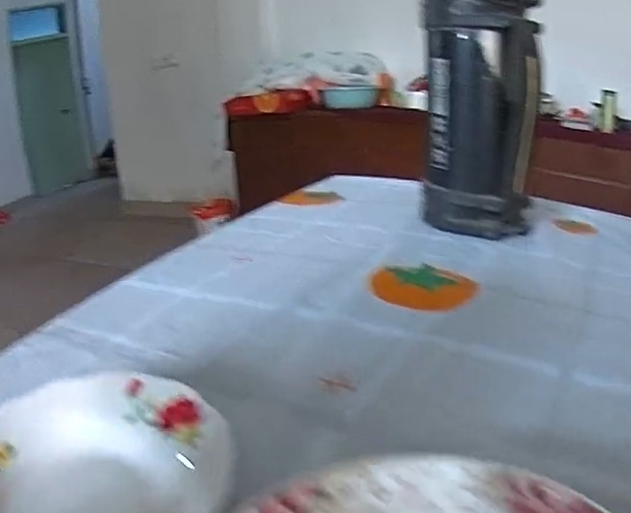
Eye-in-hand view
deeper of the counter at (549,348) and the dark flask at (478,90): the dark flask
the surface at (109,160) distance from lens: 581.6cm
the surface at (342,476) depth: 19.0cm
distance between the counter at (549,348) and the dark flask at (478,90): 29.5cm
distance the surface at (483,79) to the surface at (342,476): 44.8cm
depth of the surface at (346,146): 252.9cm
